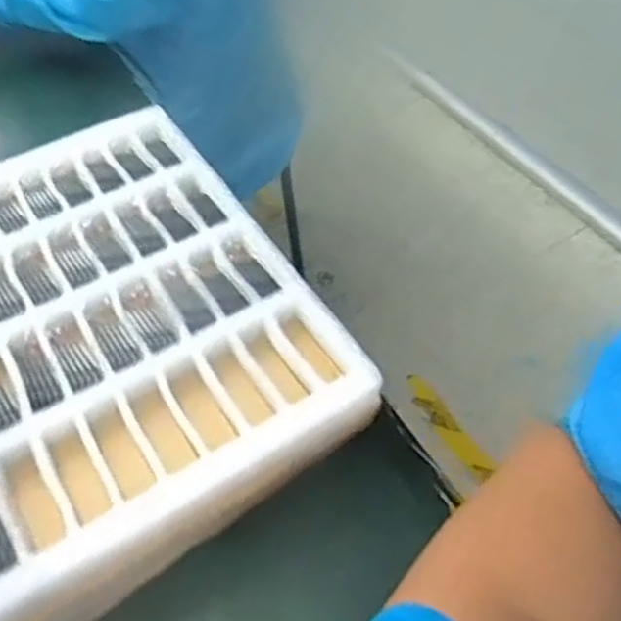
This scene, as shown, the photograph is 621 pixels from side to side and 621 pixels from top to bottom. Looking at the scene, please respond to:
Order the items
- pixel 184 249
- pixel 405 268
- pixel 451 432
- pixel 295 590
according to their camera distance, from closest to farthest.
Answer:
pixel 295 590 → pixel 184 249 → pixel 451 432 → pixel 405 268

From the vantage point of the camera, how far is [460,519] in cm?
35.7

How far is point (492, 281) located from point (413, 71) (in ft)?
2.05

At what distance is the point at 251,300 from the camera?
47.4 centimetres

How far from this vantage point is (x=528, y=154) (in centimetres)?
160.1

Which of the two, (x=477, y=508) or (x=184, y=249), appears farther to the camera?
(x=184, y=249)

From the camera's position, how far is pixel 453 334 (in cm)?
146.5

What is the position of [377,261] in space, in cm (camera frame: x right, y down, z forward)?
(14.2, -10.6, 148.1)

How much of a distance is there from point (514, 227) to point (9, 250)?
1224 mm

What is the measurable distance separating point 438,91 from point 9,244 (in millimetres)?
1439

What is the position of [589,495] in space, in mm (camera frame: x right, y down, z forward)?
(137, 89, 358)

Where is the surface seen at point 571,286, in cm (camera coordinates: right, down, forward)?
(53.9, -5.2, 145.2)

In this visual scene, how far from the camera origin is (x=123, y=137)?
22.85 inches

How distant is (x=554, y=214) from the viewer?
1550 millimetres

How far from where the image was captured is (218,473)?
1.337ft

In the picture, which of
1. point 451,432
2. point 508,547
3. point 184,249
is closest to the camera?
point 508,547

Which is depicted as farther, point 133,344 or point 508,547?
point 133,344

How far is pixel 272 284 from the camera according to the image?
1.582 feet

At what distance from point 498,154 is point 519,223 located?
22.9 centimetres

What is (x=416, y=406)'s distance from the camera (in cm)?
129.6

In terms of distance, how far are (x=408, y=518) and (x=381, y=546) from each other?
2.3 cm

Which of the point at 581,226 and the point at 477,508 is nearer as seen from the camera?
the point at 477,508

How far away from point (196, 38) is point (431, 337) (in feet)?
2.57
